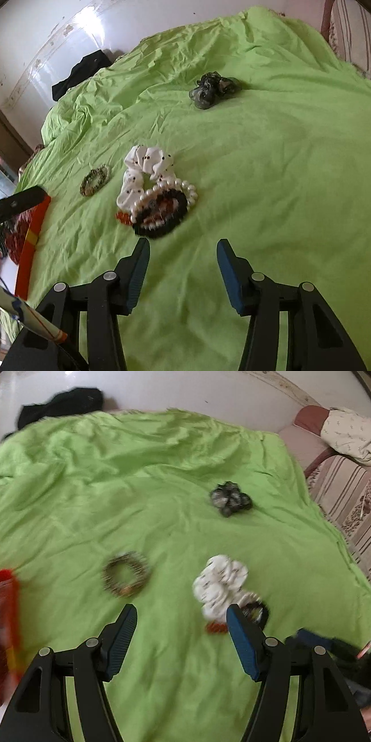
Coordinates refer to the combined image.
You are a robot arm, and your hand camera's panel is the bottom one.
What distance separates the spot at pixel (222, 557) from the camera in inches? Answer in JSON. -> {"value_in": 8.9}
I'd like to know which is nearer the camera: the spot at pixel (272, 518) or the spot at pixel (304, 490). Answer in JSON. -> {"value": "spot at pixel (272, 518)"}
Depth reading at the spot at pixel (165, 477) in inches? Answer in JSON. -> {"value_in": 15.2}
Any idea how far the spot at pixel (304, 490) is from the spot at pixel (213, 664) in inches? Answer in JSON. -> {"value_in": 25.1}
